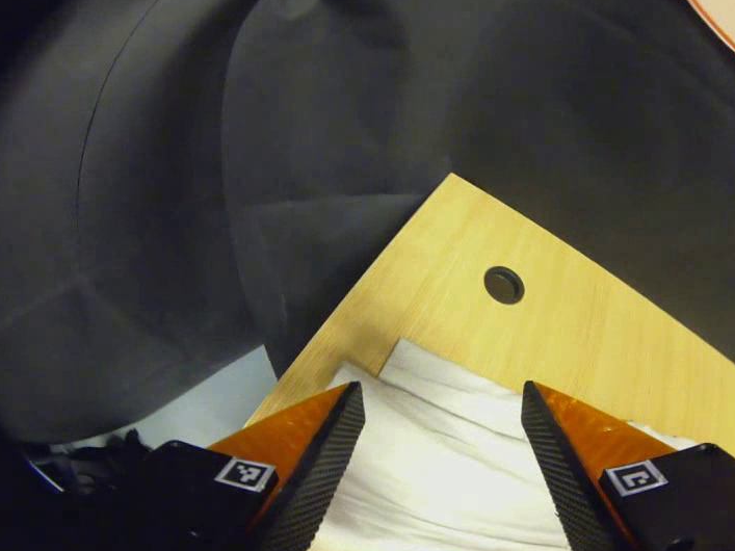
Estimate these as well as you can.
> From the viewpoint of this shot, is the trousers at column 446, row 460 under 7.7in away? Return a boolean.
False
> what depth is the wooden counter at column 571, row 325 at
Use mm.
Looks like 376mm.
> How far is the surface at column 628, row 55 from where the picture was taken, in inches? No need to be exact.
Looks like 7in.
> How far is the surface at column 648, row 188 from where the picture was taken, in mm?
Its depth is about 279mm.
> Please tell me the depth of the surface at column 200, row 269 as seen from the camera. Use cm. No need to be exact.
About 52cm from the camera.
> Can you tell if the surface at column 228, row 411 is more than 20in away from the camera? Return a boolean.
True
